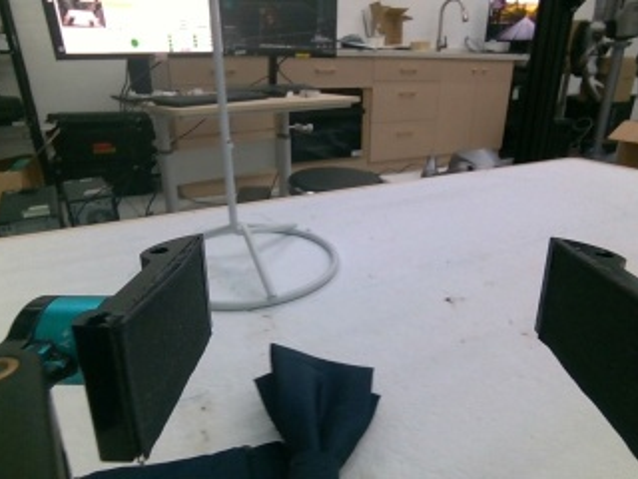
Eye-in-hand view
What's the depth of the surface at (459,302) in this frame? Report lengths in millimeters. approximately 273 mm
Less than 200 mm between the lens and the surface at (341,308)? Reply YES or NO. NO
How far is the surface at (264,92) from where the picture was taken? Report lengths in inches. approximately 69.5 in
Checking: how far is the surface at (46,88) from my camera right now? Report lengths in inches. approximately 103.4 in
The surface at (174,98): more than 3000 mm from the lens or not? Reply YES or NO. NO
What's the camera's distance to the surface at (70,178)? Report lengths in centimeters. approximately 252.5 cm
